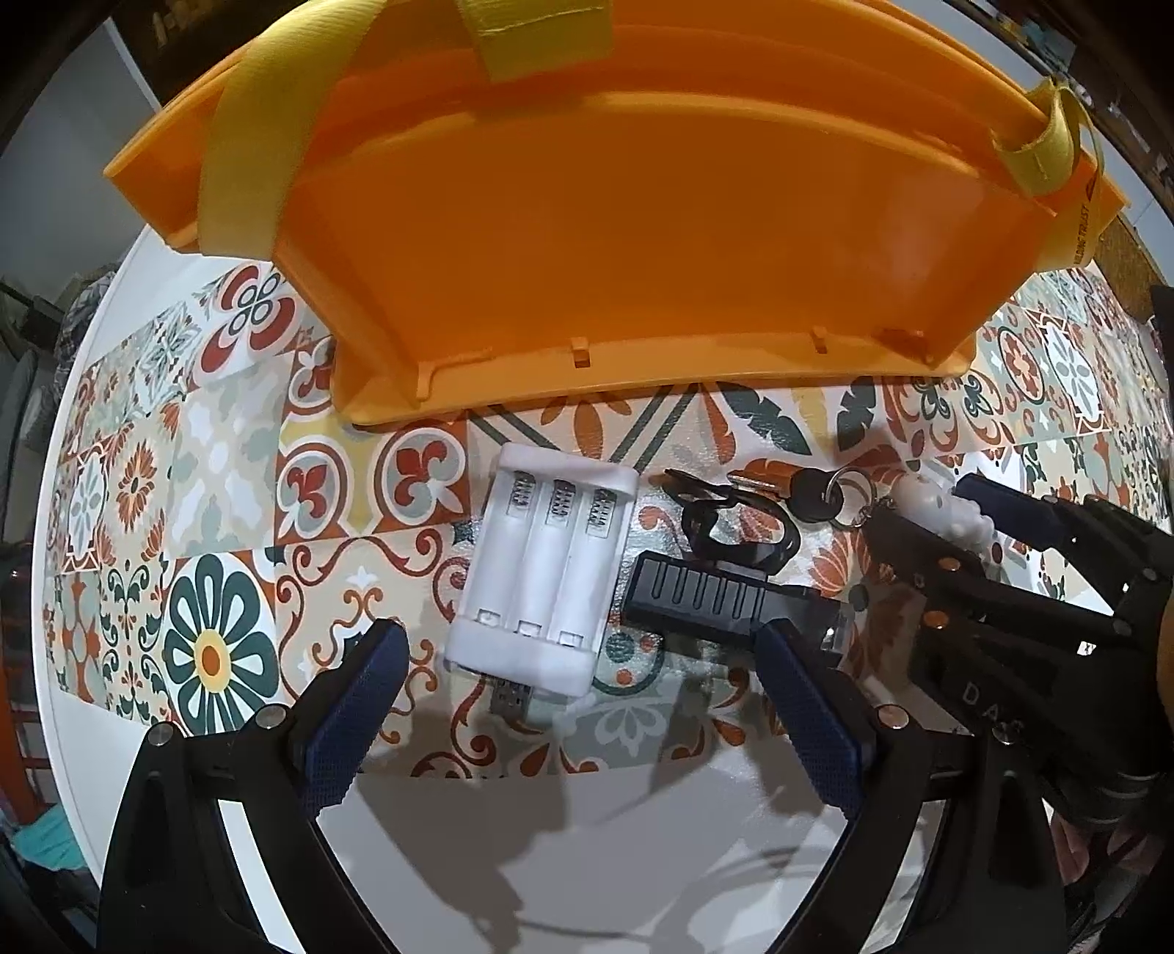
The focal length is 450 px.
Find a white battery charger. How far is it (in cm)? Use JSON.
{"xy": [544, 573], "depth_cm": 14.7}
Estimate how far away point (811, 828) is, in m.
0.122
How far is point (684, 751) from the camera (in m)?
0.135
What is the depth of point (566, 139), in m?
0.065
